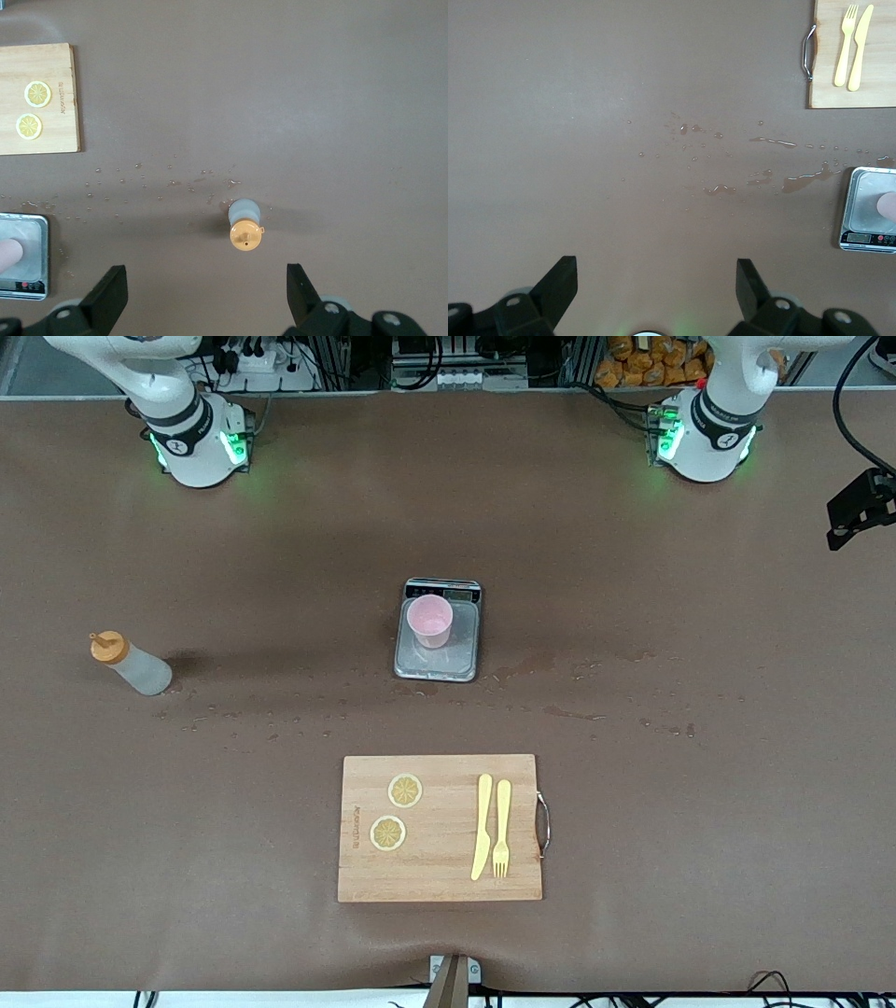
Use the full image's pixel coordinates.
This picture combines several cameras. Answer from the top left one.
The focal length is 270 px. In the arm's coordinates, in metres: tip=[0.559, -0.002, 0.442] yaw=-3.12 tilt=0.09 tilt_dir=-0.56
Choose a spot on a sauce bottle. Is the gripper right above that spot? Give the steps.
Sauce bottle: pixel (246, 228)
Spot straight below the gripper: (234, 182)
Offset right in the picture: about 0.024 m
Offset up in the picture: about -0.058 m
Picture right, in the arm's axes = (cos(yaw), sin(yaw)) = (cos(-3.12), sin(-3.12)) = (-1.000, -0.022)
Picture up, in the arm's axes = (-sin(yaw), cos(yaw)) = (0.022, -1.000)
Move = offset right * picture right + offset up * picture up = 0.024 * (-1.000, -0.022) + (-0.058) * (0.022, -1.000) = (-0.025, 0.057) m
Goal = tip + move = (0.559, -0.002) + (-0.025, 0.057) = (0.534, 0.055) m
Distance to move = sqrt((-0.025)^2 + 0.057^2) = 0.062 m
Lined up (within 0.02 m)? 0.062 >= 0.02, so no
